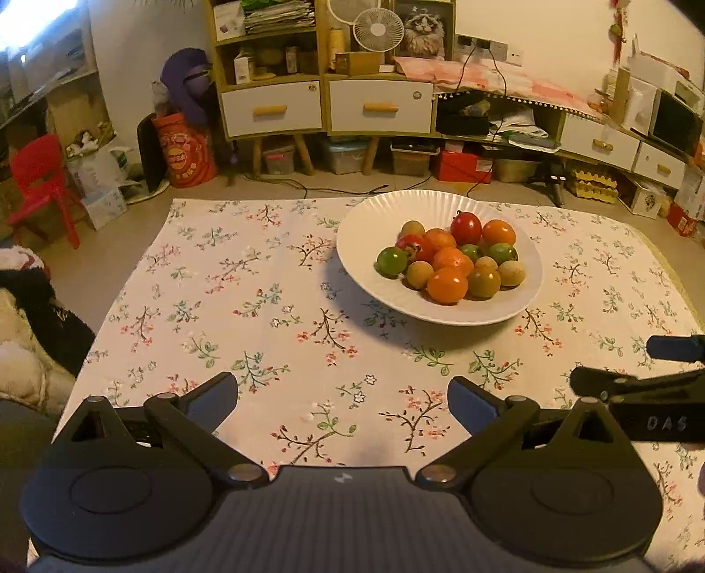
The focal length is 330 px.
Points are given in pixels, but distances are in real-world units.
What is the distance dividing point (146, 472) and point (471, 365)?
0.257 metres

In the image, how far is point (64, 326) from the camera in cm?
37.3

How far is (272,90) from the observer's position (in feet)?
3.160

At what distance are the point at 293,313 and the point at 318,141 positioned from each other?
108.6cm

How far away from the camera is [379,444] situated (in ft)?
0.726

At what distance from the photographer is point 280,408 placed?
0.243 meters

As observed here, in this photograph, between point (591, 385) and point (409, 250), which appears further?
point (409, 250)

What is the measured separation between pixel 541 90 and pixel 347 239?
47.88 inches

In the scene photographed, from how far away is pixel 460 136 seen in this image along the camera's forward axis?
1049 millimetres

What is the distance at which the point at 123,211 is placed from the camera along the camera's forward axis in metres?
1.171

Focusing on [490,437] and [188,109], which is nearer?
[490,437]

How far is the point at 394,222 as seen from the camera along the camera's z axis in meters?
0.363

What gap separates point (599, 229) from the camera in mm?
396

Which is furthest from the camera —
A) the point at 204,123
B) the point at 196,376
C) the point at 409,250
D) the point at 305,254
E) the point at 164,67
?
the point at 204,123

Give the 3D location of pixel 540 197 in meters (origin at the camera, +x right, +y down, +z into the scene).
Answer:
(0.813, -0.428, 1.127)

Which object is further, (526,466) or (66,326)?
(66,326)

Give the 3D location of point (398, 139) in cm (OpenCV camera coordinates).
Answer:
(21.4, -61.5, 113.1)

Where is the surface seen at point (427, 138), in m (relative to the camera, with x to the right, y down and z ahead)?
(0.325, -0.625, 1.118)

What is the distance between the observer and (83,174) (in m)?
1.066

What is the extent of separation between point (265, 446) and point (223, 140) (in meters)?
1.328

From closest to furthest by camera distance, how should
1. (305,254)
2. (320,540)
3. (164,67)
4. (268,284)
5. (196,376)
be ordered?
(320,540) → (196,376) → (268,284) → (305,254) → (164,67)

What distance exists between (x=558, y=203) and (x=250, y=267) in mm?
1271

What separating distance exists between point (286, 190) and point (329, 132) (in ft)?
0.897
